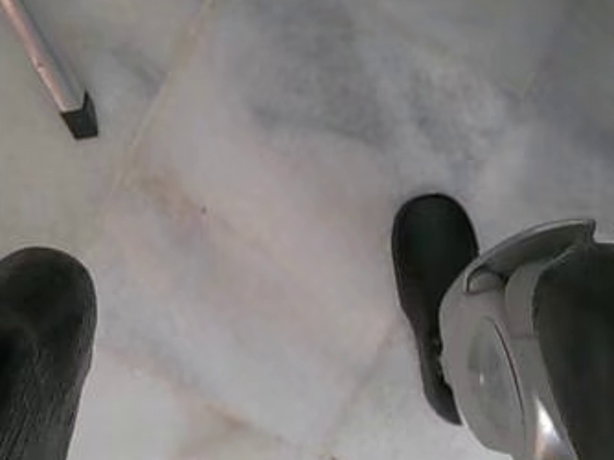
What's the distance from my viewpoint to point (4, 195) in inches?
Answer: 24.1 inches
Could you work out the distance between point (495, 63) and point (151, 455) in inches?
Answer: 17.2 inches
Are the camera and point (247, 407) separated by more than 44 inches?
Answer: nope
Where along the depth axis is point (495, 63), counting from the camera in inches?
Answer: 23.9 inches
